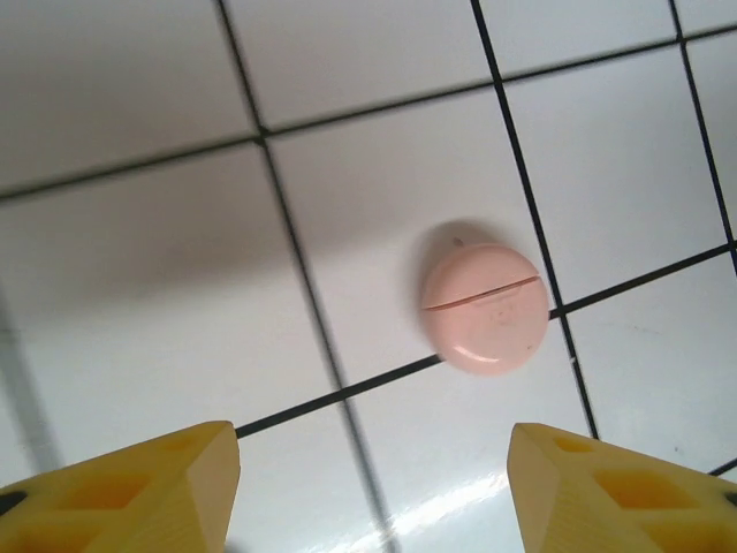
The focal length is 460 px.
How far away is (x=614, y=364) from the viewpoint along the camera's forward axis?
20.2cm

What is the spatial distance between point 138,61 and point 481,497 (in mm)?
210

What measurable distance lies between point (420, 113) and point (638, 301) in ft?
0.423

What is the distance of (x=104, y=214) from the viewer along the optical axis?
154 millimetres

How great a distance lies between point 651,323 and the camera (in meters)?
0.206

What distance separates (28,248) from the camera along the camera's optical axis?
0.149 m

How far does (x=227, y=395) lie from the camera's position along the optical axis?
0.536 ft

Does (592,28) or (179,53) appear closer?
(179,53)

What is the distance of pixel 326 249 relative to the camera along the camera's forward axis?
0.564 ft

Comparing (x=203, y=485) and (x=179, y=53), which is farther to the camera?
(x=179, y=53)

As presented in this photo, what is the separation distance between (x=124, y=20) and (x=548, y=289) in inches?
7.50

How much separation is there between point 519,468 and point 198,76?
0.523 feet

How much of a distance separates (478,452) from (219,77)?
176 millimetres

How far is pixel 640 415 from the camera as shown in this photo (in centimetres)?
20.5

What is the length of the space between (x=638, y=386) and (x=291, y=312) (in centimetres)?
15.9

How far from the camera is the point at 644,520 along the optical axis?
0.186 feet

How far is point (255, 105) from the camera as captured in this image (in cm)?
16.6

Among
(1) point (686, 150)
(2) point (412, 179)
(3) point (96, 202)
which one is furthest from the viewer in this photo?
(1) point (686, 150)

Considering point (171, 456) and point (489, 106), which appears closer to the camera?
point (171, 456)

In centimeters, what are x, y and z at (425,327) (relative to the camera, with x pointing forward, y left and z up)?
(18.0, -2.3, -1.9)

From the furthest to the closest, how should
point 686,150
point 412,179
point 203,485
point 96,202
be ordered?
point 686,150
point 412,179
point 96,202
point 203,485

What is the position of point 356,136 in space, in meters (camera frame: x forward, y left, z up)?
(0.175, 0.004, 0.055)

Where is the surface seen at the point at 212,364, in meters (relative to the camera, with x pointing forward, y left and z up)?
(0.162, 0.055, -0.031)
